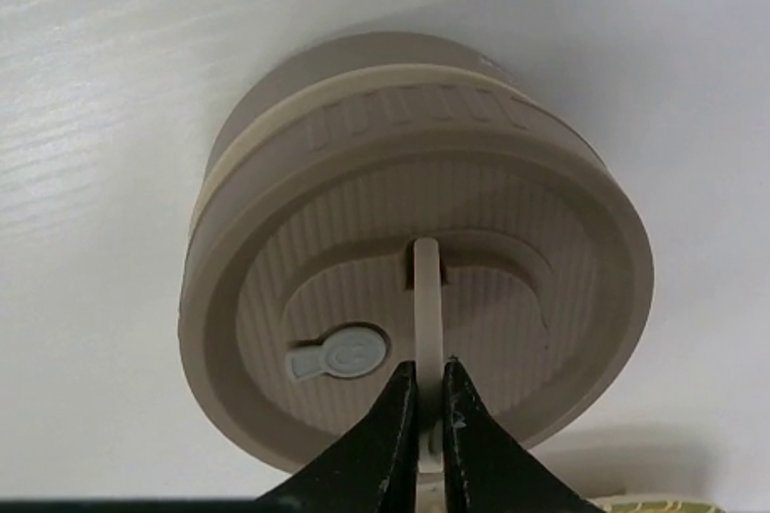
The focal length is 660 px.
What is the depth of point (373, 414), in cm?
10.5
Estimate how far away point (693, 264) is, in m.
0.267
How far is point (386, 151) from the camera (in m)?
0.124
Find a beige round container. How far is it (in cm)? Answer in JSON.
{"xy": [385, 139], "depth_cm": 12.3}
